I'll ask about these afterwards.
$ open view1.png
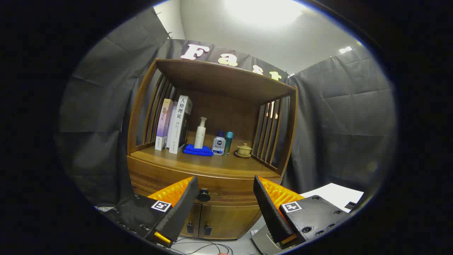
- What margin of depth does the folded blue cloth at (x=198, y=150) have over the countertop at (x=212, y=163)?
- From the viewpoint, the folded blue cloth at (x=198, y=150) is farther than the countertop at (x=212, y=163) by approximately 3.0 inches.
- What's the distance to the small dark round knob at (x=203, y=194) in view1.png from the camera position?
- From where the picture was taken, the small dark round knob at (x=203, y=194) in view1.png is about 10.3 inches away.
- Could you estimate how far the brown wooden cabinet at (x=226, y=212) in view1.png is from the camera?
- The camera's distance to the brown wooden cabinet at (x=226, y=212) in view1.png comes out to 12.7 inches.
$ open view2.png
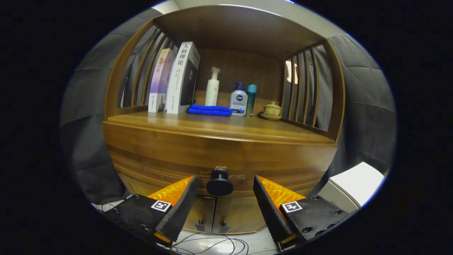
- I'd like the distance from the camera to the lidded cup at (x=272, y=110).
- Looking through the camera, the lidded cup at (x=272, y=110) is about 16.5 inches away.
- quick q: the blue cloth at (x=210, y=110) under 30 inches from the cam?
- yes
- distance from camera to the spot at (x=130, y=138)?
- Along the camera's viewing axis, the spot at (x=130, y=138) is 6.1 inches out.
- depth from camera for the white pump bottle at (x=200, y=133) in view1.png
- Relative to the camera, the white pump bottle at (x=200, y=133) in view1.png sits at a depth of 21.7 inches.
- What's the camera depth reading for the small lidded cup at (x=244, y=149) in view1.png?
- Seen from the camera, the small lidded cup at (x=244, y=149) in view1.png lies at a depth of 23.6 inches.
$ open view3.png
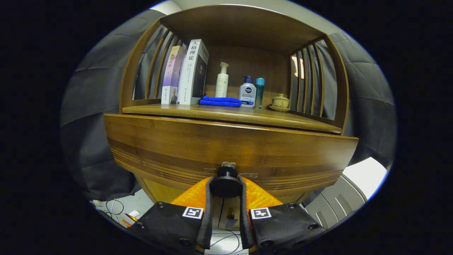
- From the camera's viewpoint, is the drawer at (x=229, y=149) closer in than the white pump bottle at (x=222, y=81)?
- yes
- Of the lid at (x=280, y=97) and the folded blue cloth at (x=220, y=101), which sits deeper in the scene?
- Of the lid at (x=280, y=97) and the folded blue cloth at (x=220, y=101), the one with the larger depth is the lid.
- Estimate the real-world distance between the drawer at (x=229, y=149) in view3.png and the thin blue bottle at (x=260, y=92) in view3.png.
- distance from the drawer at (x=229, y=149) in view3.png to the thin blue bottle at (x=260, y=92) in view3.png is roughly 14.4 inches
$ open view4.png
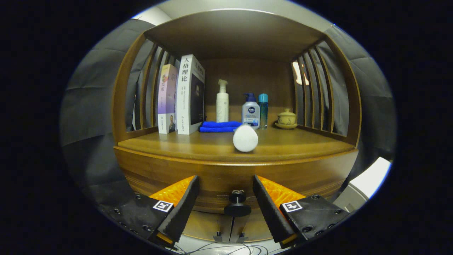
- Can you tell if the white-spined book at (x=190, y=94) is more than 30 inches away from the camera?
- no
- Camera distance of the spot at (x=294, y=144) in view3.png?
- The camera's distance to the spot at (x=294, y=144) in view3.png comes out to 5.5 inches.
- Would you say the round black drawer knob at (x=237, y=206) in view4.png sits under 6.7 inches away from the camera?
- yes
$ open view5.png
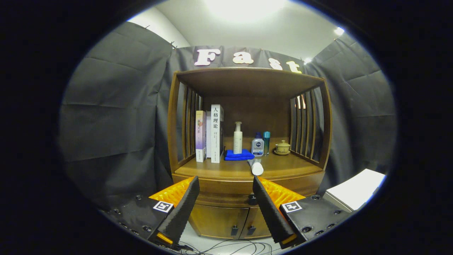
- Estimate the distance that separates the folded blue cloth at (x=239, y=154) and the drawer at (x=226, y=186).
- The 3D distance between the folded blue cloth at (x=239, y=154) and the drawer at (x=226, y=186) comes to 8.5 inches.
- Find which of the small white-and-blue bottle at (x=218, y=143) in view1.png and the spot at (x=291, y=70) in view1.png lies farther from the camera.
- As for the small white-and-blue bottle at (x=218, y=143) in view1.png and the spot at (x=291, y=70) in view1.png, the farther away is the spot at (x=291, y=70) in view1.png.
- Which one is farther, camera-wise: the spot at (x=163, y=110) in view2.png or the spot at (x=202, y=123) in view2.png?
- Between the spot at (x=202, y=123) in view2.png and the spot at (x=163, y=110) in view2.png, the one that lies farther from the camera is the spot at (x=163, y=110) in view2.png.
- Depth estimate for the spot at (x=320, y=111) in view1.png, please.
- Seen from the camera, the spot at (x=320, y=111) in view1.png lies at a depth of 33.9 inches.
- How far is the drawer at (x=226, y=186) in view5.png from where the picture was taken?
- The picture puts the drawer at (x=226, y=186) in view5.png at a depth of 12.6 inches.
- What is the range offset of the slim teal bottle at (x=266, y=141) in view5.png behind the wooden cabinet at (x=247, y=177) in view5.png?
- The slim teal bottle at (x=266, y=141) in view5.png is more remote from the camera than the wooden cabinet at (x=247, y=177) in view5.png by 9.7 inches.
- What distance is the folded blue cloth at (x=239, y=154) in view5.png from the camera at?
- From the look of it, the folded blue cloth at (x=239, y=154) in view5.png is 20.3 inches from the camera.
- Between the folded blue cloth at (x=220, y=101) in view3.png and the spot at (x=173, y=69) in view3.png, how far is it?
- The vector from the spot at (x=173, y=69) in view3.png to the folded blue cloth at (x=220, y=101) in view3.png has a length of 7.9 inches.
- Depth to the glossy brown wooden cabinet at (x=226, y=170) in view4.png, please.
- Looking through the camera, the glossy brown wooden cabinet at (x=226, y=170) in view4.png is about 5.8 inches away.
